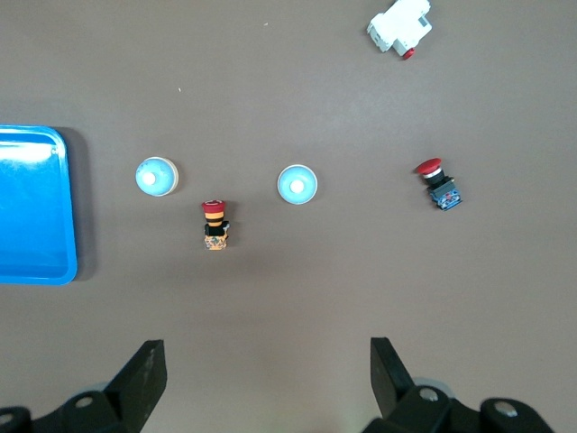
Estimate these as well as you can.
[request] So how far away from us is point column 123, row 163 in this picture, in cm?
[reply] approximately 57.5cm
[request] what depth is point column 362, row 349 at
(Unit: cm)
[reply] approximately 62.3cm
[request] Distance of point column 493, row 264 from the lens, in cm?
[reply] approximately 58.4cm
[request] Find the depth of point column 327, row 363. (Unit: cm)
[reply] approximately 63.1cm
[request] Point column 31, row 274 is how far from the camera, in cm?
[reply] approximately 59.7cm
